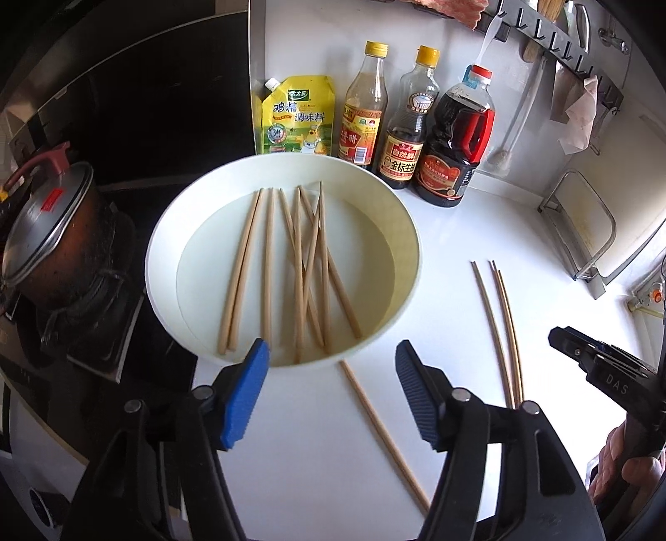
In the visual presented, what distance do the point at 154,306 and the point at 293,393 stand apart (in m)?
0.15

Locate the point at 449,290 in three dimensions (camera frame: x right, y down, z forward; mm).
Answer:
(157, 16, 317)

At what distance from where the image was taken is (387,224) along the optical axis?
1.022 ft

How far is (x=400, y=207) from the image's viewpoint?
280 mm

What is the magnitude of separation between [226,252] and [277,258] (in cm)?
6.5

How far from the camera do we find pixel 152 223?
33.6 centimetres

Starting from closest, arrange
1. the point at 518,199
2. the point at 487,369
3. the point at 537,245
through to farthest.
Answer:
the point at 487,369, the point at 537,245, the point at 518,199

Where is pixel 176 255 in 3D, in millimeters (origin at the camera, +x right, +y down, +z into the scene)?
(-189, -29, 267)

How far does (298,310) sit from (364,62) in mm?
350

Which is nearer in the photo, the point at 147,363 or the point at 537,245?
the point at 147,363

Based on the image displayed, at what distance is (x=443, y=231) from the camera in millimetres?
379

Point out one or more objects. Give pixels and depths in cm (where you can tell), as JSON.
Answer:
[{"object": "lidded pot", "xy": [45, 232]}, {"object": "yellow seasoning pouch", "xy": [298, 118], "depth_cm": 37.4}, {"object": "hook rail", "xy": [553, 37]}, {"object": "white bowl", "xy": [376, 199], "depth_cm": 31.4}]

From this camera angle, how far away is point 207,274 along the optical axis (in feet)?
0.88

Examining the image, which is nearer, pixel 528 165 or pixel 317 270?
pixel 317 270

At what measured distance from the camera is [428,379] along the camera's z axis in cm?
8.3

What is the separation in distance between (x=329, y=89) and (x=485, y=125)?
0.26 meters

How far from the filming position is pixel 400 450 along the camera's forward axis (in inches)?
8.11

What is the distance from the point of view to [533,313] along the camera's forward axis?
1.015 ft
